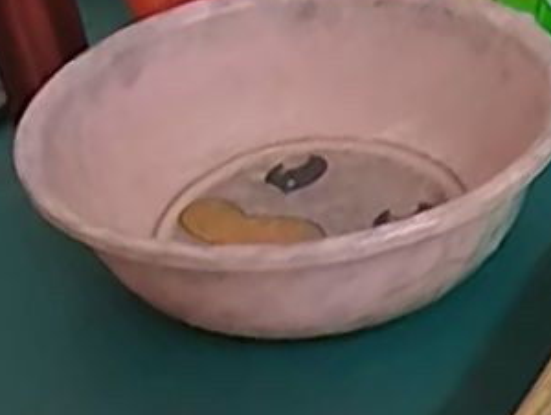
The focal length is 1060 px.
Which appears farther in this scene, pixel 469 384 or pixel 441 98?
pixel 441 98

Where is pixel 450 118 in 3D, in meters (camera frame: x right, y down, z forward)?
(0.113, -0.057, 0.681)

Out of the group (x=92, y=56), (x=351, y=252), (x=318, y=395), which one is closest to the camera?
(x=351, y=252)

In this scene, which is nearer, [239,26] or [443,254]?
[443,254]

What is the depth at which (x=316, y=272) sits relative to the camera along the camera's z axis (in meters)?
0.486

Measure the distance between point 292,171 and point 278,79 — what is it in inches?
2.47

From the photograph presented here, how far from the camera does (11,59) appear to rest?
2.647 ft

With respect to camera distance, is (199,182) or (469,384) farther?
(199,182)

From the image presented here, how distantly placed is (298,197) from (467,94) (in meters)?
0.124

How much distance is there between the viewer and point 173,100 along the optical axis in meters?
0.704

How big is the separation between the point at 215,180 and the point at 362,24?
0.142 meters

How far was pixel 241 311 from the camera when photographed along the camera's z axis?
522 mm

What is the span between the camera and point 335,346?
55.9 cm

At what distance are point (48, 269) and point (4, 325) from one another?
0.054 m

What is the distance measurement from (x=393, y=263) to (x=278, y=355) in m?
0.099

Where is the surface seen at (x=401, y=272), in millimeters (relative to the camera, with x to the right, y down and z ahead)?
(60, 31, 505)

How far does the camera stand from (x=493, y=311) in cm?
56.2

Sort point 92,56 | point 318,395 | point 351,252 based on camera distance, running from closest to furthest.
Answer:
point 351,252
point 318,395
point 92,56

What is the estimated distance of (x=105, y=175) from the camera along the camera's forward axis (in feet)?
2.235

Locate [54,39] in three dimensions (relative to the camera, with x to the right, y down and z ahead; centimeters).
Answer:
(-17.0, -12.9, 84.2)

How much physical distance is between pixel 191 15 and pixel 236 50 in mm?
36

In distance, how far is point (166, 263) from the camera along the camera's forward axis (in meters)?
0.490

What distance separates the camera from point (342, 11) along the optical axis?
704 mm
